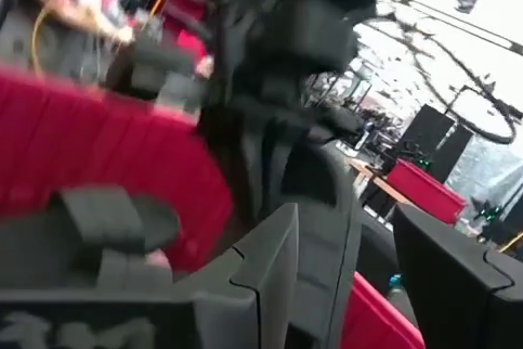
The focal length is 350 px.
The black slide at pixel column 24, row 253: how far in front of the fingers, along the direction the hand points? Answer: 177mm.
What's the planar correction from the current tool axis to the black slide at pixel column 24, row 253? Answer: 283mm to the left and 146mm down.
